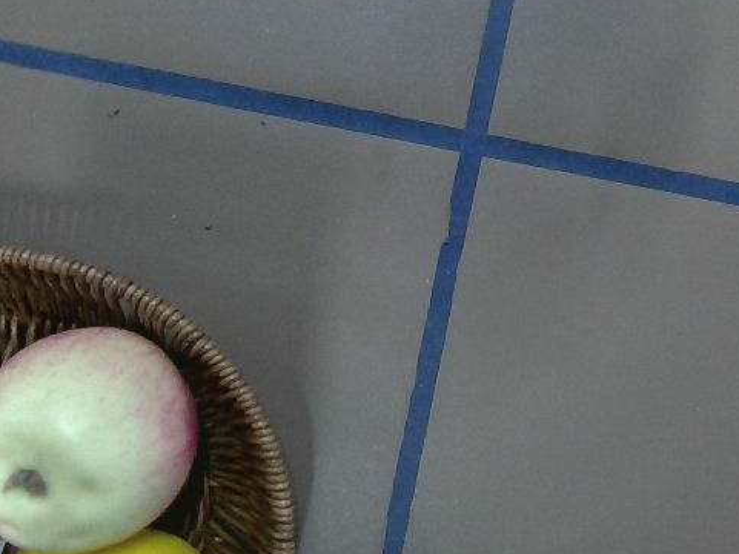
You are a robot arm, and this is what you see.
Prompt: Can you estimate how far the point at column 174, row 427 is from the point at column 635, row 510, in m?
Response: About 0.211 metres

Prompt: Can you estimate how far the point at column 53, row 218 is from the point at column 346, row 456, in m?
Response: About 0.172 metres

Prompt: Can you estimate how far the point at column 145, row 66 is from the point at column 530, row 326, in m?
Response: About 0.209 metres

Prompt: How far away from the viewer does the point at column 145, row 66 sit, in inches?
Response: About 12.6 inches

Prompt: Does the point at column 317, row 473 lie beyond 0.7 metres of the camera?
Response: No

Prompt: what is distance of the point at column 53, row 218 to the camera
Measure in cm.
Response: About 33.1 centimetres

